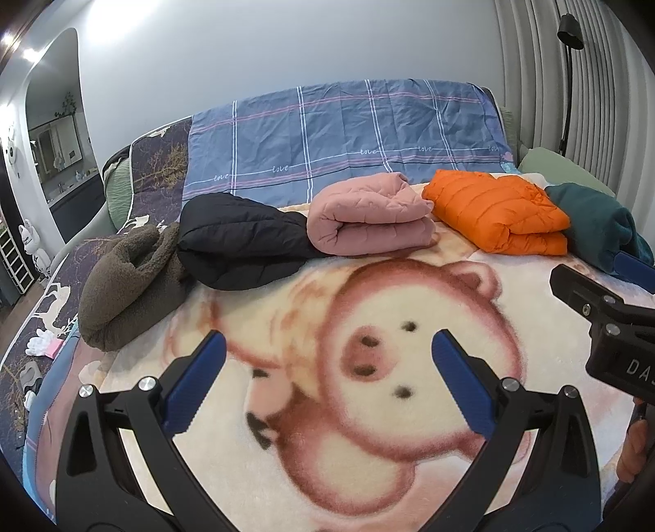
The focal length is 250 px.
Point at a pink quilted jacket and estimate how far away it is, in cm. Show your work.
Location: (371, 216)
Edge pixels: (306, 223), (433, 206)
Apparent size = √((433 − 306)² + (223 − 206)²) = 128 px
True size ≈ 20.7 cm
Distance from the camera = focal length × true size / apparent size = 250 × 20.7 / 128 = 40.4 cm
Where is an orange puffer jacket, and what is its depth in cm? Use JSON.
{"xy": [498, 210], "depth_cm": 33.4}
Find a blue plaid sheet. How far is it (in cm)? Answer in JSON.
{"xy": [347, 135], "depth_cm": 96.6}
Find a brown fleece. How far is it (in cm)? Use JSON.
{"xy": [130, 282], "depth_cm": 29.7}
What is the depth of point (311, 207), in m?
0.402
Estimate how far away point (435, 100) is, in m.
0.934
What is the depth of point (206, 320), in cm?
33.1
